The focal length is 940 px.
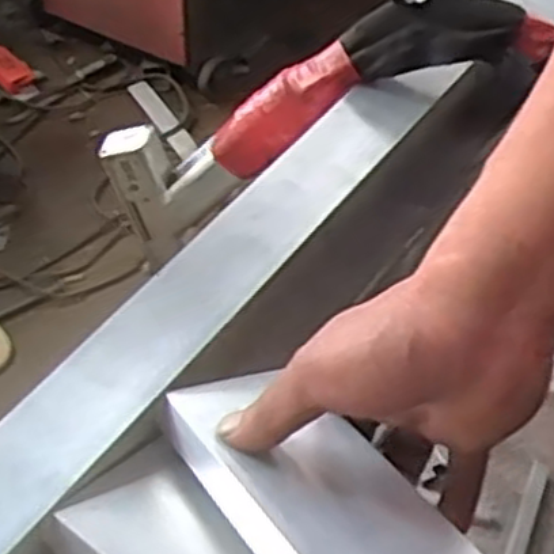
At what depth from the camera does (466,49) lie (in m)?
0.584

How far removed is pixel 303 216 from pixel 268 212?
20 mm

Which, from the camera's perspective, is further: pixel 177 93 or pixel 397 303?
pixel 177 93

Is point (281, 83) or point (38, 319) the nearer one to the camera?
point (281, 83)

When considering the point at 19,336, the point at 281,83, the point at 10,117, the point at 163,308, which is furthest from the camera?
the point at 10,117

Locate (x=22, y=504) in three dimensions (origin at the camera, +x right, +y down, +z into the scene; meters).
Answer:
(-0.112, 0.100, 0.413)

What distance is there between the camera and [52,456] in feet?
1.405

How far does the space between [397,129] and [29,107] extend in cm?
157.5

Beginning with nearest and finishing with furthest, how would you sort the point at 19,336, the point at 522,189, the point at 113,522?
the point at 522,189 < the point at 113,522 < the point at 19,336

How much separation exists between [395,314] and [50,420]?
6.74 inches

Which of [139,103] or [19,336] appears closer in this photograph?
[19,336]

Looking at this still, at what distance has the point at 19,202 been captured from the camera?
1787 millimetres

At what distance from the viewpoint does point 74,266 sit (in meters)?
1.683

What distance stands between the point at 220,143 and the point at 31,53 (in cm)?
158.5

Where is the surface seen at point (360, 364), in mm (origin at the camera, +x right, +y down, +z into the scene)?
(33, 34, 381)

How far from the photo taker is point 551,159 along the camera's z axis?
364mm

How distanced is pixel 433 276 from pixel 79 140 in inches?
65.30

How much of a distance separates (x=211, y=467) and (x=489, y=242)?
16.1 cm

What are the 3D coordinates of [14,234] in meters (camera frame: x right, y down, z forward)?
(-0.492, -0.079, 1.726)

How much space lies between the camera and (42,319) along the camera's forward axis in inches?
62.92

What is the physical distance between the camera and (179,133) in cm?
192.9

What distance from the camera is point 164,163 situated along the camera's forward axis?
2.314ft

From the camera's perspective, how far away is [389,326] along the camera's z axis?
380 millimetres
